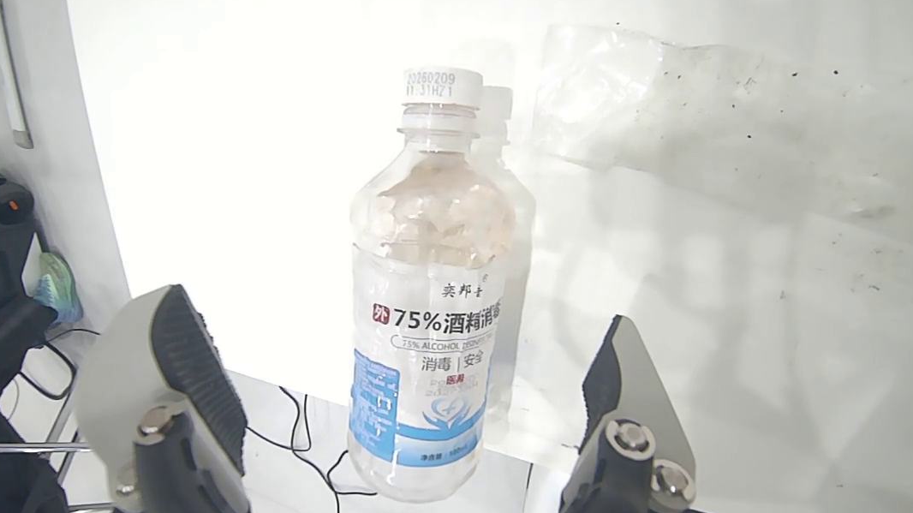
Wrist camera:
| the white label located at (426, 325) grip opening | 6cm |
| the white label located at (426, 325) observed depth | 15cm |
